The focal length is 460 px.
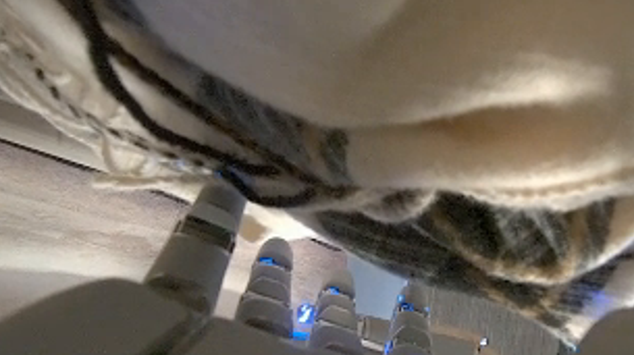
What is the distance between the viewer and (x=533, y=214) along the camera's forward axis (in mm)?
106

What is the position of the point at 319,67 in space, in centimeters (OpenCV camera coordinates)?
(0.1, -1.9, 9.1)

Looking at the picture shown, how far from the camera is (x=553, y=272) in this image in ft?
0.357

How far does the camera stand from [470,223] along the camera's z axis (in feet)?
0.383

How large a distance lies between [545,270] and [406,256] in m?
0.041

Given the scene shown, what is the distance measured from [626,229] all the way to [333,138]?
7.5cm

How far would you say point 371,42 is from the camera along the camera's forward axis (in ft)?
0.281

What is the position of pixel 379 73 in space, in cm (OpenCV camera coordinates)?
(1.2, -1.8, 8.8)

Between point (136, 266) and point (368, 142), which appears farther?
point (136, 266)

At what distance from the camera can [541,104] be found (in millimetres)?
81

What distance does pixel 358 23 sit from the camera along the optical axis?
0.276 feet

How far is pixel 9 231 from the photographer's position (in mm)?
512

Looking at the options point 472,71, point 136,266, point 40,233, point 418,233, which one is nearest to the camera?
point 472,71

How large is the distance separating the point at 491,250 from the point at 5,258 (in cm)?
52.5

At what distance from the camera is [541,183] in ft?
0.280

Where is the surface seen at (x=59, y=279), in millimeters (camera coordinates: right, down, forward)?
(-267, 105, 553)

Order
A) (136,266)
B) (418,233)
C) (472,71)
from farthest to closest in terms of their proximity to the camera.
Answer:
(136,266)
(418,233)
(472,71)

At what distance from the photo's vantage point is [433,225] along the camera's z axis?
121 millimetres

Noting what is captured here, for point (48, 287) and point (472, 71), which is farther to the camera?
point (48, 287)

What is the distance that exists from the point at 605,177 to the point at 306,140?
0.205ft

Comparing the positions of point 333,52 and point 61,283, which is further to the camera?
point 61,283

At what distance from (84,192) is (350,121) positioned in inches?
20.32
